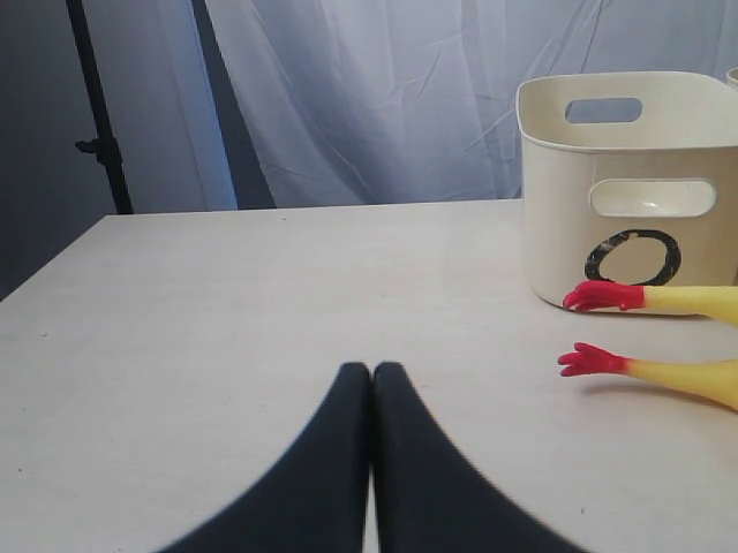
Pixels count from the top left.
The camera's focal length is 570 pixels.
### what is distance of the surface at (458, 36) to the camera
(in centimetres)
approximately 74.3 cm

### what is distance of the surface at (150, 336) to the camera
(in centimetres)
approximately 49.5 cm

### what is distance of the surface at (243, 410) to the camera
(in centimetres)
approximately 40.3 cm

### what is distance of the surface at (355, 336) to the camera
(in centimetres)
approximately 46.7 cm

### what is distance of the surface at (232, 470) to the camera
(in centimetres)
approximately 35.7 cm

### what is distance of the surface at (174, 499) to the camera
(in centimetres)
approximately 34.2 cm

